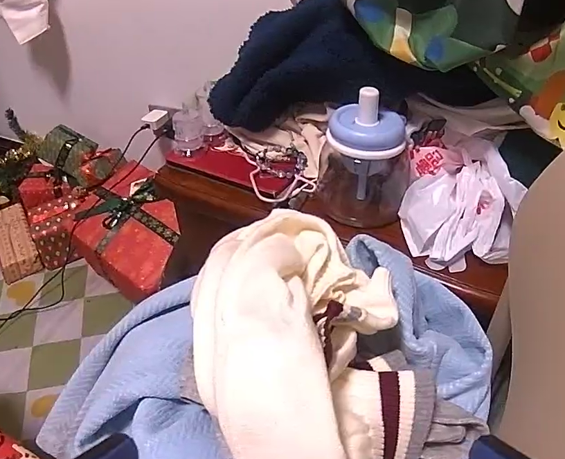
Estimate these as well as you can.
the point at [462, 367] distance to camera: 397 millimeters
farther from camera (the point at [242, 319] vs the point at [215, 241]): the point at [215, 241]
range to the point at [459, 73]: 494 millimeters
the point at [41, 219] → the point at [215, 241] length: 739 millimeters
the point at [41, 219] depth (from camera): 1236 millimeters
